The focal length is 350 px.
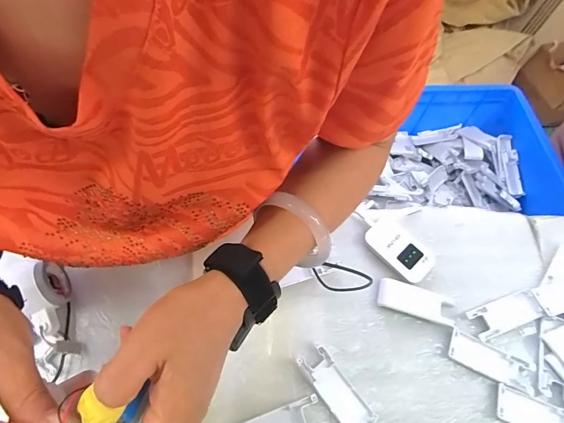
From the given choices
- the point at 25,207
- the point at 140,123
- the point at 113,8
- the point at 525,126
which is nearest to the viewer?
the point at 113,8

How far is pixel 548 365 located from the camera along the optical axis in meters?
0.456

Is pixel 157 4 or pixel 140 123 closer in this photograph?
pixel 157 4

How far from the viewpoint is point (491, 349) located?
46.0 cm

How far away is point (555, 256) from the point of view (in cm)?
53.0

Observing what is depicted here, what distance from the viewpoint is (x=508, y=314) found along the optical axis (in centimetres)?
48.1

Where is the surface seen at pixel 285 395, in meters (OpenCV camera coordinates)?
(0.004, 0.214, 0.405)

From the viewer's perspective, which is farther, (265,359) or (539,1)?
(539,1)

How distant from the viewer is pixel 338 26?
0.541 ft

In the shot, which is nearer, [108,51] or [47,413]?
[108,51]

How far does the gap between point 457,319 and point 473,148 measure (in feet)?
1.665

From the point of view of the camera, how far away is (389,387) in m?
0.429

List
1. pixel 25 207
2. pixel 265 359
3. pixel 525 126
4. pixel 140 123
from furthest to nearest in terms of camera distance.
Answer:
1. pixel 525 126
2. pixel 265 359
3. pixel 25 207
4. pixel 140 123

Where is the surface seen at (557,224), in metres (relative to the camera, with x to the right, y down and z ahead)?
(0.431, 0.020, 0.556)

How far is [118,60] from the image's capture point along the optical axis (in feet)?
0.513

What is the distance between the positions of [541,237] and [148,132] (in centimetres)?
60.6

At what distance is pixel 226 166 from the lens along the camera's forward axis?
0.758 feet

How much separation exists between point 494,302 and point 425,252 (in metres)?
0.113

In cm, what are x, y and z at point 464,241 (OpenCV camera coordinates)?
(27.8, 4.6, 53.9)

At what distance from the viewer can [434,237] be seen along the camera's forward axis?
20.91 inches

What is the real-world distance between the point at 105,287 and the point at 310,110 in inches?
15.55

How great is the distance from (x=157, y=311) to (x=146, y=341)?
0.058ft

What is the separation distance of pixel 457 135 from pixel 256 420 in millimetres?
763
